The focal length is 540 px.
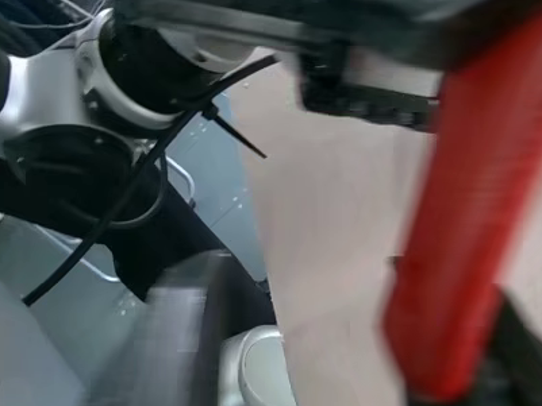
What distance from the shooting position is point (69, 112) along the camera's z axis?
271 millimetres

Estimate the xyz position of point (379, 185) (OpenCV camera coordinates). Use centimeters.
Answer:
(4.9, -0.8, 24.6)

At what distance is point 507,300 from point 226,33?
77 millimetres

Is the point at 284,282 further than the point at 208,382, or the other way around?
the point at 284,282

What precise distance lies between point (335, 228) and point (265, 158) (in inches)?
2.83

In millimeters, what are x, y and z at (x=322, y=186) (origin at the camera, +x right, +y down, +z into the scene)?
(25, -8, 265)

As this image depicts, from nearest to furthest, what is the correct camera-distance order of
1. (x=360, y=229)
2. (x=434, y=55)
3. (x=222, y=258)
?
(x=434, y=55) → (x=222, y=258) → (x=360, y=229)

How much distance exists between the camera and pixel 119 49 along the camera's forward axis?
252 mm

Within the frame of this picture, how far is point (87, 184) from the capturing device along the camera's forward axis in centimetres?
29.3

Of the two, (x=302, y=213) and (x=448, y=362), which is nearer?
(x=448, y=362)

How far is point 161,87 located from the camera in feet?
0.842

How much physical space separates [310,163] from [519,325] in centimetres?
20.9

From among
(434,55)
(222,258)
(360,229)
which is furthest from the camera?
(360,229)

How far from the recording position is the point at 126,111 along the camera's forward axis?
266mm

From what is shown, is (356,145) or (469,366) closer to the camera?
(469,366)

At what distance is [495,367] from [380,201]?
0.175 m

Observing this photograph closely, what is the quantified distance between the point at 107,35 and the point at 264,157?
10.2 centimetres

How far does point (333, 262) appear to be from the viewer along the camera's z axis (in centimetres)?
23.7

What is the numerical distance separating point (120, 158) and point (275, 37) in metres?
0.195

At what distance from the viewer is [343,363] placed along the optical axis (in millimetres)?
207

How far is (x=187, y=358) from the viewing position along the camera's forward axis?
0.071 m

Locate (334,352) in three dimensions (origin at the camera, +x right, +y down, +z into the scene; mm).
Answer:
(25, 60, 212)

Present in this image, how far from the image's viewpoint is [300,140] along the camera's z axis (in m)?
0.291
